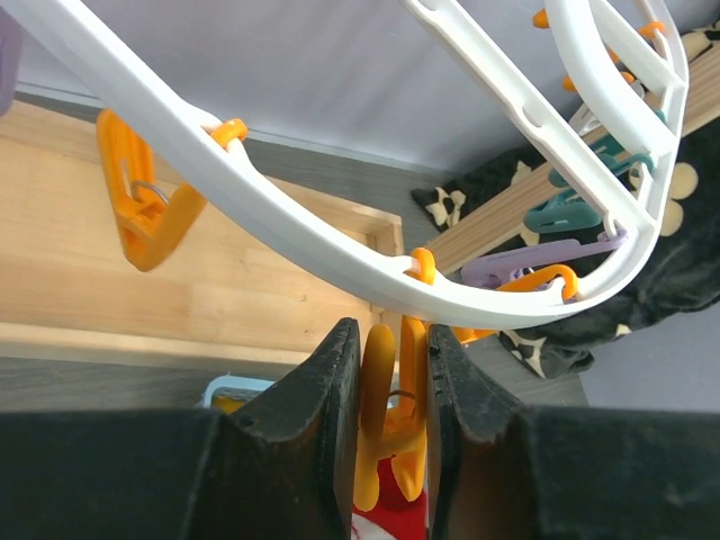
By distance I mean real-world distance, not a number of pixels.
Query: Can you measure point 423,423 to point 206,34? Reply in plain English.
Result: Straight line: 56.1cm.
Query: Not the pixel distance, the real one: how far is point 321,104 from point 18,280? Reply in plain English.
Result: About 42.6cm apart.
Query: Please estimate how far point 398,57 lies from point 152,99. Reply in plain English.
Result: Looks like 60.4cm.
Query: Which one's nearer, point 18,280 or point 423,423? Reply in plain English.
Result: I'd say point 423,423.
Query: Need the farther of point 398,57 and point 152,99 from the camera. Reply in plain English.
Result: My answer is point 398,57.
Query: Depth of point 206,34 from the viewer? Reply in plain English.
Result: Estimated at 55.9cm.
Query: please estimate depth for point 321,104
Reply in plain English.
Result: 70.0cm from the camera.
